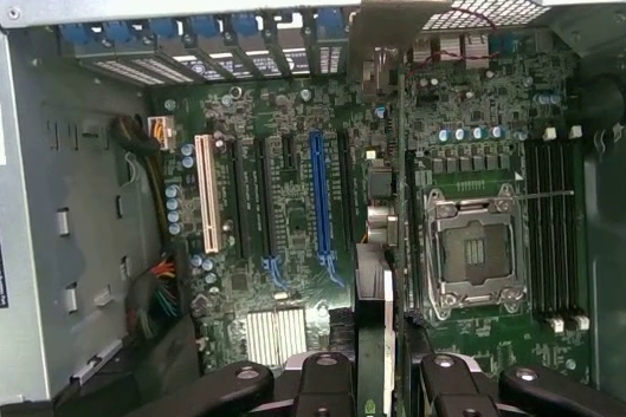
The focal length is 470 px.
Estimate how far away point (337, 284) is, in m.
0.35
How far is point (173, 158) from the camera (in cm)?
34.3
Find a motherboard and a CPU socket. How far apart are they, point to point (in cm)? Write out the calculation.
Motherboard: pixel (289, 174), depth ≈ 35.0 cm
CPU socket: pixel (472, 234), depth ≈ 35.9 cm
Difference in the image plane ≈ 14.7 cm
Depth difference = 35.9 - 35.0 = 0.9 cm
Distance = sqrt(difference in the image plane^2 + depth difference^2) = sqrt(14.7^2 + 0.9^2) = 14.7 cm
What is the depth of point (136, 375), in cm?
24.1
